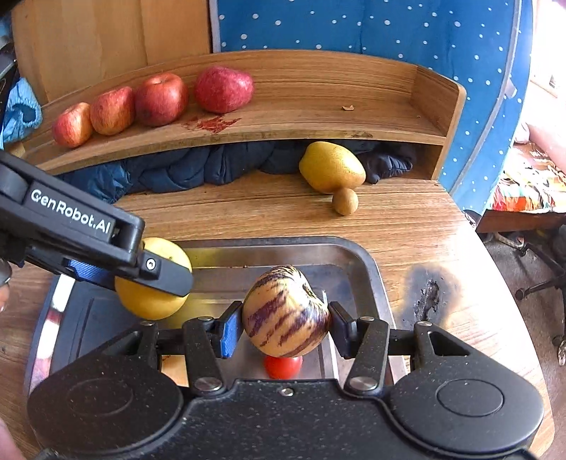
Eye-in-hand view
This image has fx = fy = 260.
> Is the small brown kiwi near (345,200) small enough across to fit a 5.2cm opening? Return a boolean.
true
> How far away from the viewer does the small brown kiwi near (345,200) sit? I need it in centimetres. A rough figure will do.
25cm
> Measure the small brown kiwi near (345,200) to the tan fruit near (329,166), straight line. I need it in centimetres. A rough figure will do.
4cm
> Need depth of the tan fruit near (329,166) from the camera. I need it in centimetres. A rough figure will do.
25cm
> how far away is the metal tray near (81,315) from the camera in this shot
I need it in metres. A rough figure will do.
0.18m
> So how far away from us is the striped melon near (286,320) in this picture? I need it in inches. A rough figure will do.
5in
